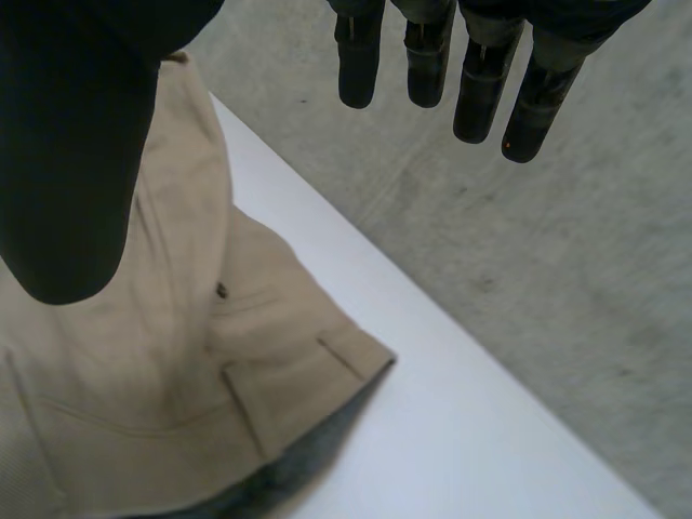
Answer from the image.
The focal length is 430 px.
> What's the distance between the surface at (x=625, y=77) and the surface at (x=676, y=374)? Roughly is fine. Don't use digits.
three hundred sixty-eight millimetres
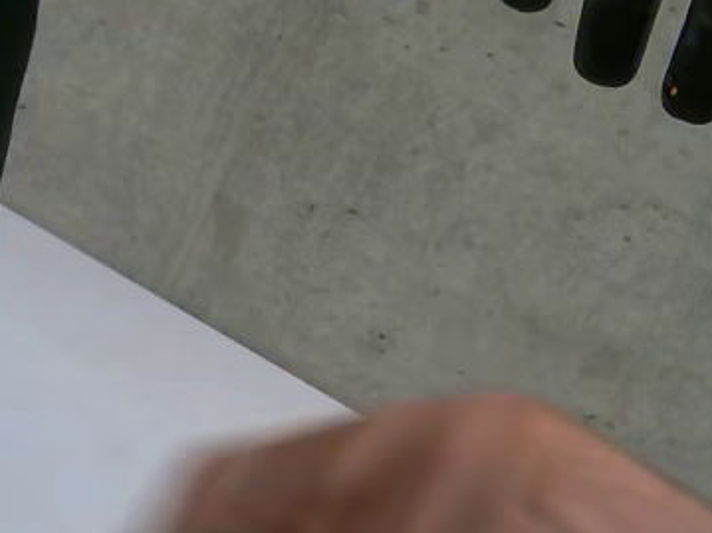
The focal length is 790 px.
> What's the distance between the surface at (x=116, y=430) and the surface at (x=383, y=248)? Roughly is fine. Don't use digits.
two hundred ninety millimetres
